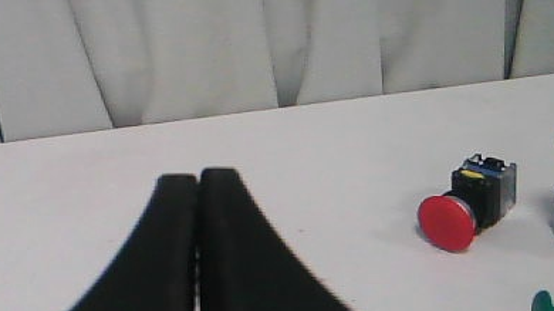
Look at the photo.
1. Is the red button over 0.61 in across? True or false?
True
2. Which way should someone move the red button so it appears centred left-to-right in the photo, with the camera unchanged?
Left
